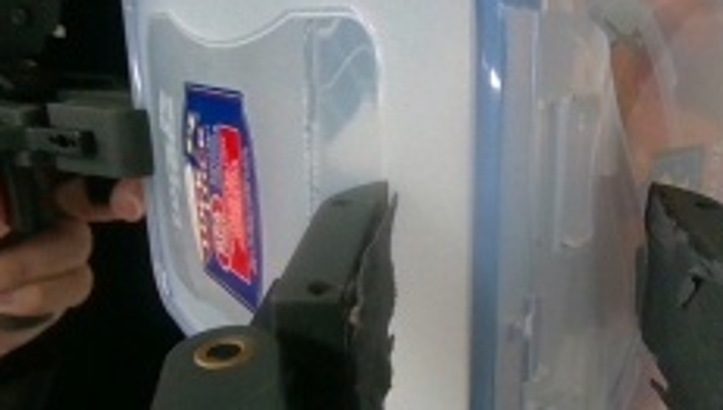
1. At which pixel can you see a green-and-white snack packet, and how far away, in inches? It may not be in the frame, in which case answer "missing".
missing
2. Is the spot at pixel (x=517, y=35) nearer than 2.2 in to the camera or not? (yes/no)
No
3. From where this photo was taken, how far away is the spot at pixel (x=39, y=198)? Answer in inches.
11.5 in
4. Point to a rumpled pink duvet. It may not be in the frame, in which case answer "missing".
missing
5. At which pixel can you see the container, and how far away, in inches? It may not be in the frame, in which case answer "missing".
(x=414, y=148), 4.7 in
